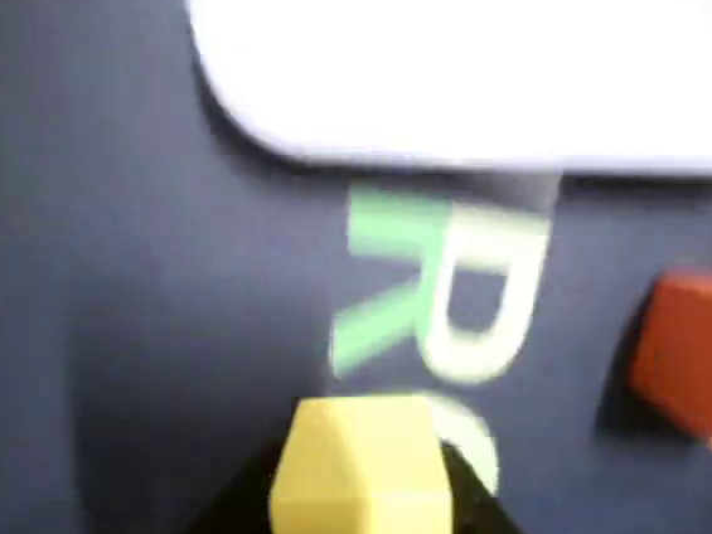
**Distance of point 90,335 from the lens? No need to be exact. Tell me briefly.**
The distance from the camera to point 90,335 is 10 centimeters.

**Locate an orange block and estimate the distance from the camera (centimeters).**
700,363, 8 centimeters

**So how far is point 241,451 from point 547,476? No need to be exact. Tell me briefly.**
Going straight from point 241,451 to point 547,476 covers 8 centimeters.

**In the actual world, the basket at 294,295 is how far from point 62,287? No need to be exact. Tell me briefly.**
No basket in view, so I can't say.

